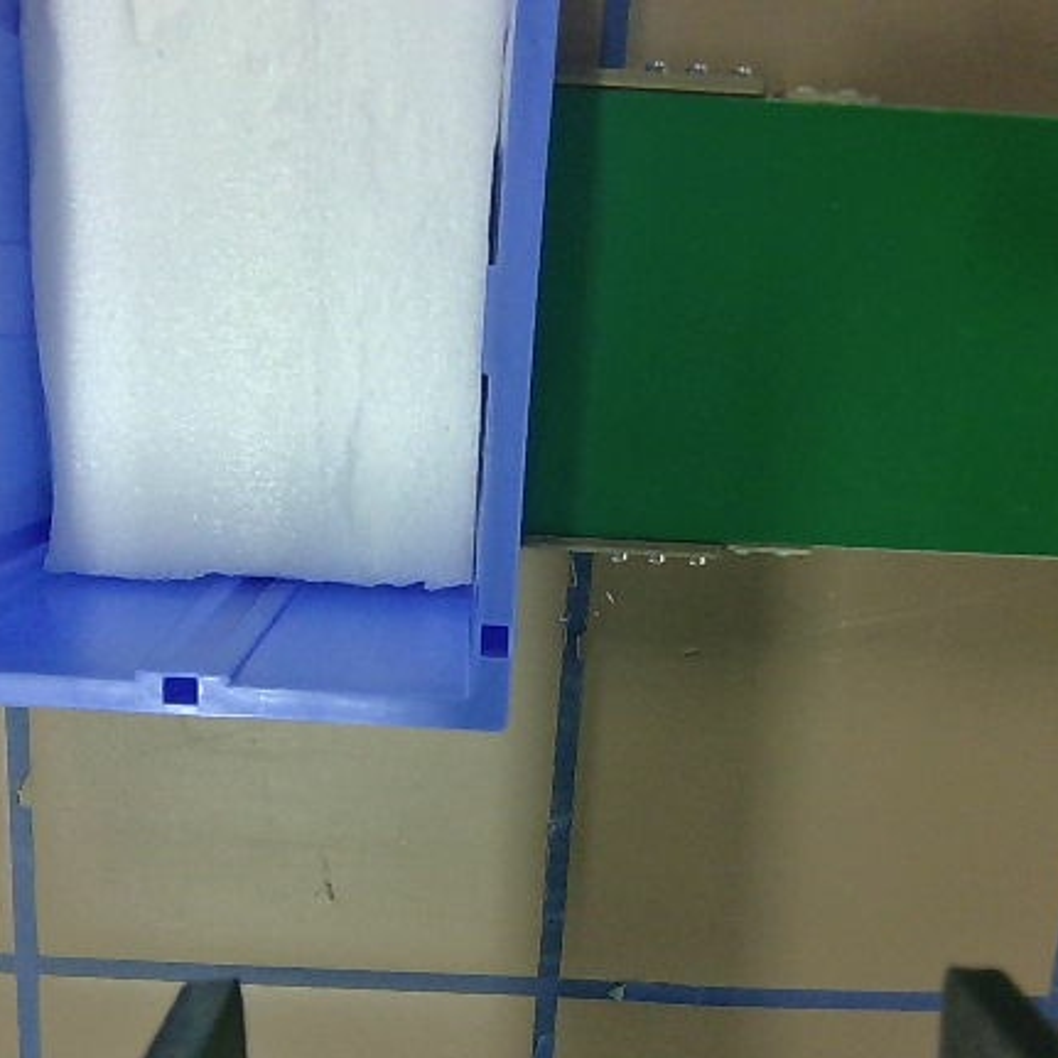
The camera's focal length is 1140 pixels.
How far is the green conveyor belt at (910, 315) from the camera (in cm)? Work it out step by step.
Real span ≈ 14.6 cm
Opposite edges: (898, 548), (921, 112)
Apparent span = √((921 − 898)² + (548 − 112)²) = 437 px
Depth = focal length × real span ÷ apparent span = 1140 × 14.6 ÷ 437 = 38.1 cm
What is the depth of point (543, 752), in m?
0.50
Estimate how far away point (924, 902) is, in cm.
52.2
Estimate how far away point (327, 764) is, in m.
0.50
